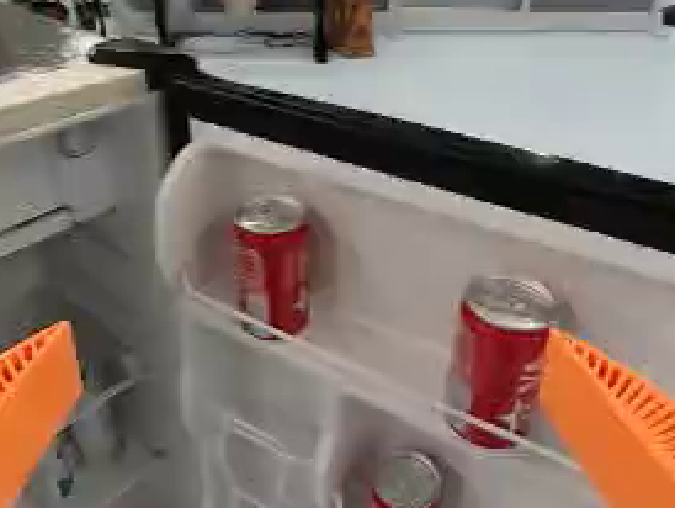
### Teleop here, how wide is the hinge-side can seen at (269, 265) so I can set the jaws? Round it.
2 inches

### How far into the scene is the shelf rail, counting from the camera? Round it.
17 inches

### the depth at the outer can seen at (501, 358)? Round it.
14 inches

### Figure out the length of the hinge-side can seen at (269, 265). Round it.
4 inches

### How far off is the hinge-side can seen at (269, 265) from whoever took this picture? Round it.
17 inches

### How far off is the open fridge door from whoever took this picture? Round it.
14 inches

